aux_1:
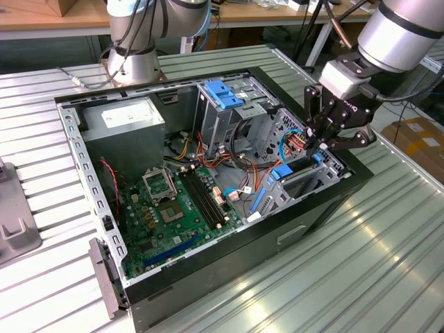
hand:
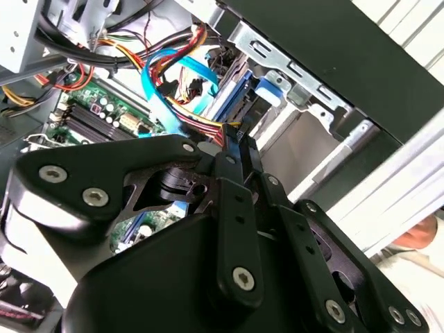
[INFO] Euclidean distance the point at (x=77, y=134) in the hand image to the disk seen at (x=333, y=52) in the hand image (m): 0.328
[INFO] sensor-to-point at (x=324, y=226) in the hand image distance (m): 0.112
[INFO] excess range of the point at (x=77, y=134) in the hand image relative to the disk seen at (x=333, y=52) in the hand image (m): 0.213
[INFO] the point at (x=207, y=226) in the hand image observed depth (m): 0.084
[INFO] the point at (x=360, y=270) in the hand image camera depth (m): 0.093
